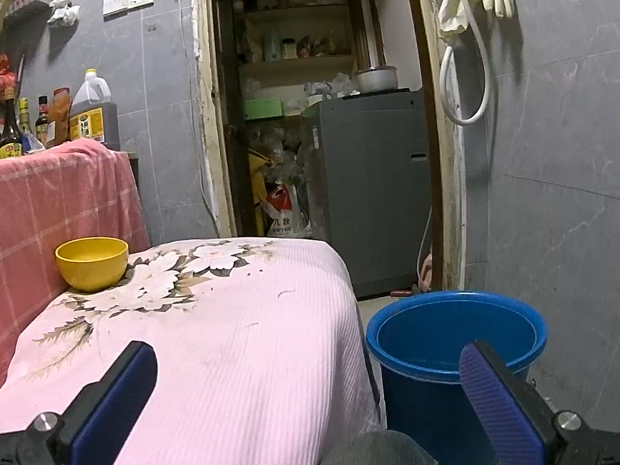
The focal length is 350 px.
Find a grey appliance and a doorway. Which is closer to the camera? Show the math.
Grey appliance: at (362, 155), depth ≈ 134.6 cm
Doorway: at (311, 2), depth ≈ 196.4 cm
Compare the depths: 134.6 < 196.4
Closer: grey appliance
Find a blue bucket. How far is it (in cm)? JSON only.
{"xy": [417, 337], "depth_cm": 58.8}
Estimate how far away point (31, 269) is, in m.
0.441
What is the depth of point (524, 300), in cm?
86.8
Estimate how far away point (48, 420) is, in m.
0.063
